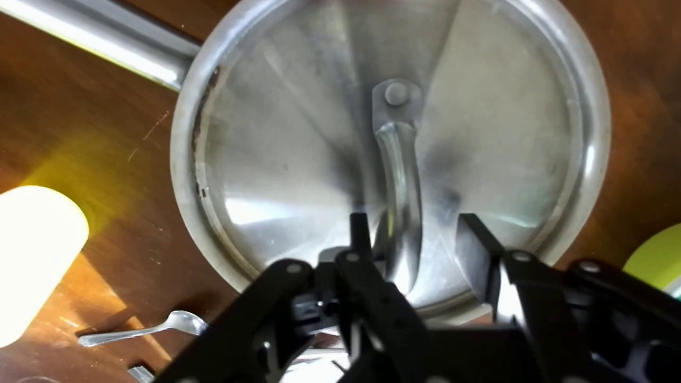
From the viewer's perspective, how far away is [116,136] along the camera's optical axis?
25.7cm

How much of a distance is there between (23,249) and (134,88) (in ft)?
0.384

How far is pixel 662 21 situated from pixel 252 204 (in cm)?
25.4

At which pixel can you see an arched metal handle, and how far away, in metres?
(396, 160), 0.147 metres

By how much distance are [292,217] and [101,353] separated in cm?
29.6

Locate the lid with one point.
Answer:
[505,132]

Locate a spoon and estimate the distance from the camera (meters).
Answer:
[149,331], 0.342 meters

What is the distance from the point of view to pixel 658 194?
0.283m

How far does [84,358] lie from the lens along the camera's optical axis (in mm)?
364

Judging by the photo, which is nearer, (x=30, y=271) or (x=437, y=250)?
(x=437, y=250)

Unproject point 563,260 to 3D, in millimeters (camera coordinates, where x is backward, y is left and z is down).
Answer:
(-310, -175, 53)

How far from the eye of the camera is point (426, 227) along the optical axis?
187 mm

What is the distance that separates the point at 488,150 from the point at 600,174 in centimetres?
5.4

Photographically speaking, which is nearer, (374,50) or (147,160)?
(374,50)

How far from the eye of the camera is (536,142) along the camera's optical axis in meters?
0.170

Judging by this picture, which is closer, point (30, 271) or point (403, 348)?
point (403, 348)

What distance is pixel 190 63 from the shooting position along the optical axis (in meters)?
0.156

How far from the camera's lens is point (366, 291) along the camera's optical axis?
100 millimetres

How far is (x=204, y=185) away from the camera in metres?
0.181

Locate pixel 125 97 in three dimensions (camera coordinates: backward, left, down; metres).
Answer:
(-0.245, 0.136, -0.060)
